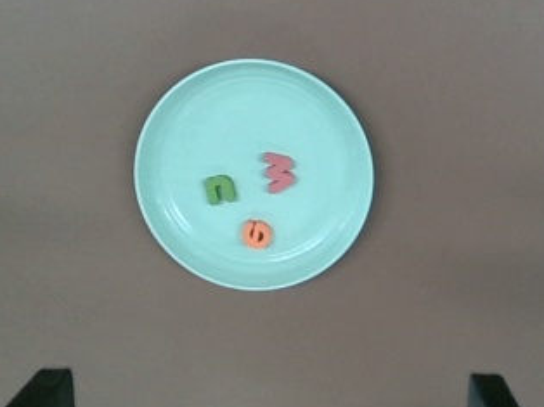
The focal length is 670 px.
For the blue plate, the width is 19.7 cm.
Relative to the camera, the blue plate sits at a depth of 56.2 cm.
